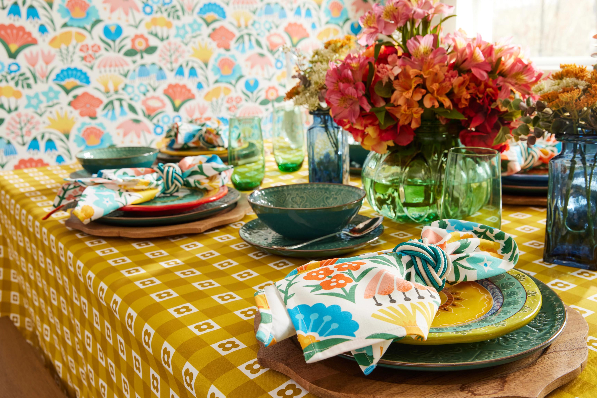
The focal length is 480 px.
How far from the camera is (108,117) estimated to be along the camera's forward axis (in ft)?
10.3

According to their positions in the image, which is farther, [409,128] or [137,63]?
[137,63]

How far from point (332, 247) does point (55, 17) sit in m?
2.81

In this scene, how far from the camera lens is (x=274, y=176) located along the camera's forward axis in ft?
4.78

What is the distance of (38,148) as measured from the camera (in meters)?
2.97

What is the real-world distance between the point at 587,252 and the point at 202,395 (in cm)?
59

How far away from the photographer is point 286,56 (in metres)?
3.49

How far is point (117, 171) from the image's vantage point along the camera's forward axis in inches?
43.1

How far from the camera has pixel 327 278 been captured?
0.49 m

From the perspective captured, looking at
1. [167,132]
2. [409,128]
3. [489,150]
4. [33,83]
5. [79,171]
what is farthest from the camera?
[33,83]

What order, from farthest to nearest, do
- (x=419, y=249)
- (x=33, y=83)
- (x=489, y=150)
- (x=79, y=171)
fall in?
1. (x=33, y=83)
2. (x=79, y=171)
3. (x=489, y=150)
4. (x=419, y=249)

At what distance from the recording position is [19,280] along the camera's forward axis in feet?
4.72

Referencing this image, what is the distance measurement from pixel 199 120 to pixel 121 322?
1459mm

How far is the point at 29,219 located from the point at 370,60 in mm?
855

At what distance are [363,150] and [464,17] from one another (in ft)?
8.09

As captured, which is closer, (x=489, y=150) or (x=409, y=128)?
(x=489, y=150)

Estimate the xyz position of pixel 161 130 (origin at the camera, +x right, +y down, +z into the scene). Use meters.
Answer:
(-0.96, -0.48, 3.38)

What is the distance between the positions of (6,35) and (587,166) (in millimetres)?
3047

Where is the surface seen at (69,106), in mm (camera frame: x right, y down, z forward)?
(-1430, -576, 3006)

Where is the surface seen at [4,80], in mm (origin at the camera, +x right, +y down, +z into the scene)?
(-1703, -688, 2783)

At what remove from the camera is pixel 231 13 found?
347 centimetres

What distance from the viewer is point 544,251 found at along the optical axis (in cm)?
76
